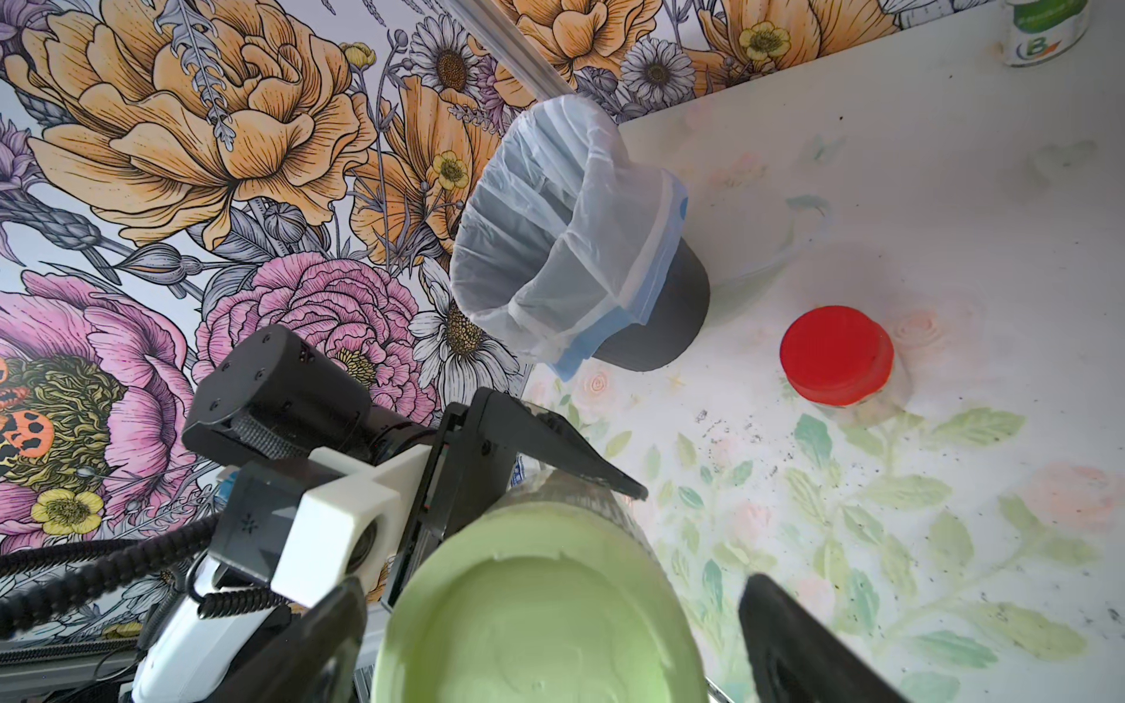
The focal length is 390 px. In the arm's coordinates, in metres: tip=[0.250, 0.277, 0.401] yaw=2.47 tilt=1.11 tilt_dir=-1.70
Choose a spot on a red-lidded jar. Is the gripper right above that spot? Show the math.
Red-lidded jar: pixel (836, 352)
Where the gripper would land: (876, 565)
Error right in the image ≈ 0.031 m, ignoring height (the point only appears left of the landing spot because of the viewpoint)
Error up in the image ≈ 0.137 m
Image right, in the arm's axes = (cos(yaw), sin(yaw)) = (cos(2.47), sin(2.47)) = (-0.783, 0.622)
Image up, in the arm's axes = (-sin(yaw), cos(yaw)) = (-0.622, -0.783)
Move = error right · image right + error up · image up = 0.031 · (-0.783, 0.622) + 0.137 · (-0.622, -0.783) = (-0.109, -0.088) m
New position = tip + move = (0.250, 0.277) + (-0.109, -0.088) = (0.141, 0.189) m
Length of the move = √((-0.109)² + (-0.088)²) = 0.140 m
Lined up (within 0.02 m)? 0.140 ≥ 0.02, so no
